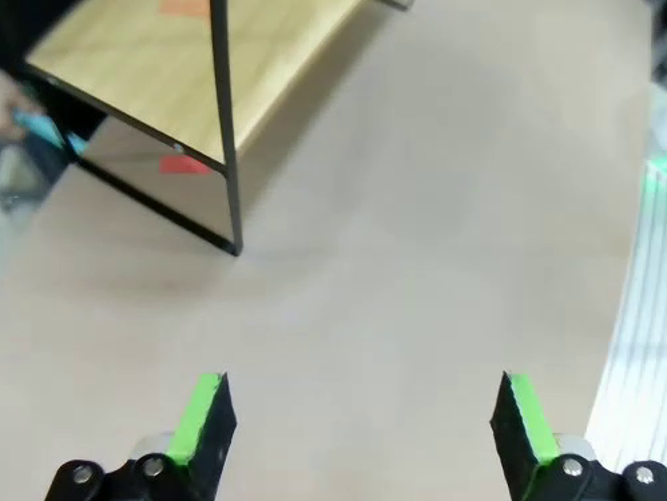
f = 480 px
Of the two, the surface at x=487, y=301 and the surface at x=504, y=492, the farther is the surface at x=487, y=301.
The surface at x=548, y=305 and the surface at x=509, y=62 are 330 mm apart.
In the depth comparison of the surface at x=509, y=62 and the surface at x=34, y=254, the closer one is the surface at x=34, y=254.
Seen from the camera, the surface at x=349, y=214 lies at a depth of 473 mm.
